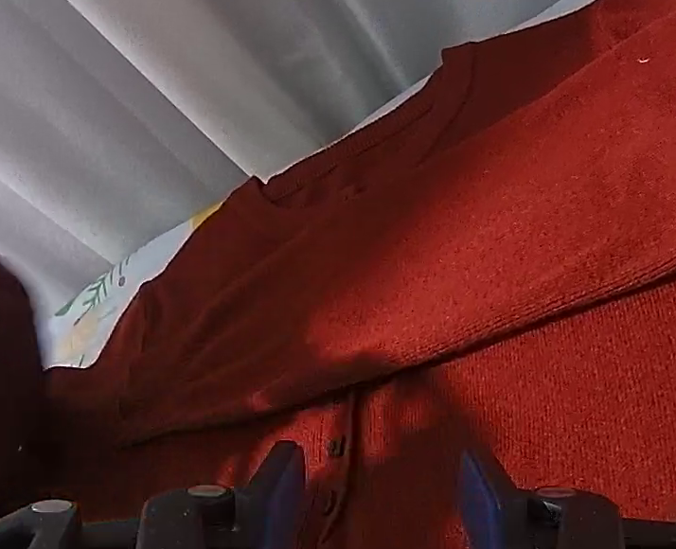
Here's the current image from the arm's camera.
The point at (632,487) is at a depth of 0.197 meters.
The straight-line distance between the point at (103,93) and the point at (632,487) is 0.479 meters.
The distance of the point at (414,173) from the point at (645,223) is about 0.154 meters.
